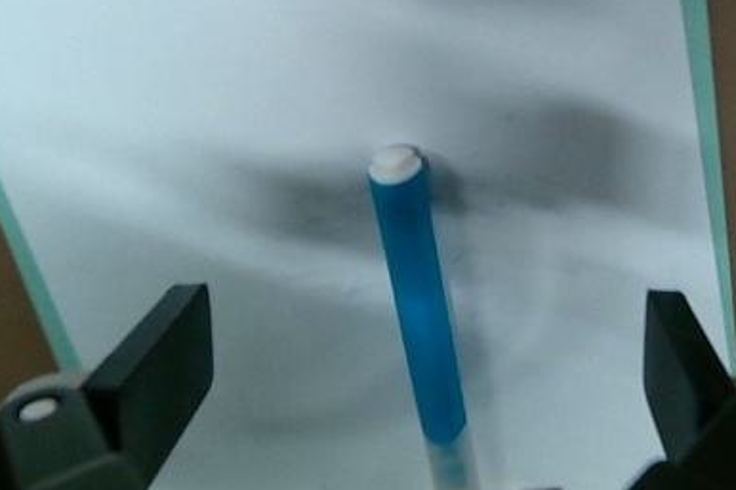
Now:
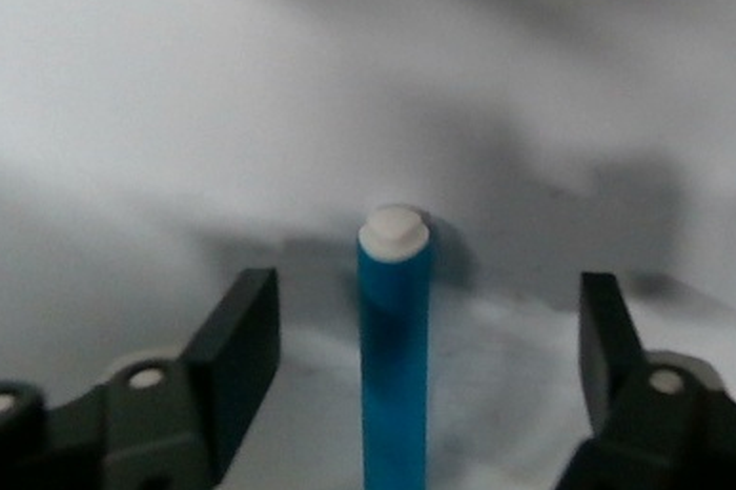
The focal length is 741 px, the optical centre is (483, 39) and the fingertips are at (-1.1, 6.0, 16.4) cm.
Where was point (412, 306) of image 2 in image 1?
[421, 234]
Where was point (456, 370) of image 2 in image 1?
[464, 271]
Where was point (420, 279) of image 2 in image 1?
[422, 204]
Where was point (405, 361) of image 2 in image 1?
[423, 278]
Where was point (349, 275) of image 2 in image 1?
[369, 206]
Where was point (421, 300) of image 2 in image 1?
[427, 223]
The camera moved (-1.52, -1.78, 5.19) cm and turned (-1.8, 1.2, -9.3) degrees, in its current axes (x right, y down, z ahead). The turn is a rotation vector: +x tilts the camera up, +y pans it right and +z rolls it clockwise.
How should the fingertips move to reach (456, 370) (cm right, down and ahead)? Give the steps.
Same point in image 1: (464, 271)
Lens distortion: small
Corrected for the turn = (464, 271) rotated by (1.8, -1.2, 9.3) degrees = (414, 239)
Parallax in y = 239 − 370 = -131 px
Pixels from centre = 239 − 39 = 200 px
Depth = (focal length × move down − pixels from centre × move ahead) ÷ parallax = (741 × (-1.78) − 200 × 5.19) ÷ (-131) = (-1318.98 − 1038) ÷ (-131) = -2356.98 ÷ (-131) = 18.0 cm
Right of the camera = (x − centre x) × depth ÷ focal length = (456 − 483) × 18.0 ÷ 741 = -0.7 cm
Down from the camera = (y − centre y) × depth ÷ focal length = (370 − 39) × 18.0 ÷ 741 = 8.0 cm
From the fingertips = (right, down, depth) − fingertips = (-0.7, 8.0, 18.0) − (-1.1, 6.0, 16.4) = (0.4, 2.0, 1.6) cm
Would the fingertips close on that exact spot? no
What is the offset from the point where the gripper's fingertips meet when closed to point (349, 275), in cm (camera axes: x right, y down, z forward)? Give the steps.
Same point in image 1: (369, 206)
Lens distortion: small
Corrected for the turn = (369, 206) rotated by (1.8, -1.2, 9.3) degrees = (330, 161)
Parallax in y = 161 − 275 = -114 px
Pixels from centre = 161 − 39 = 122 px
Depth = (focal length × move down − pixels from centre × move ahead) ÷ parallax = (741 × (-1.78) − 122 × 5.19) ÷ (-114) = (-1318.98 − 633.18) ÷ (-114) = -1952.16 ÷ (-114) = 17.1 cm
Right of the camera = (x − centre x) × depth ÷ focal length = (349 − 483) × 17.1 ÷ 741 = -3.1 cm
Down from the camera = (y − centre y) × depth ÷ focal length = (275 − 39) × 17.1 ÷ 741 = 5.4 cm
From the fingertips = (right, down, depth) − fingertips = (-3.1, 5.4, 17.1) − (-1.1, 6.0, 16.4) = (-2.0, -0.6, 0.7) cm
Would the fingertips close on that exact spot? maybe
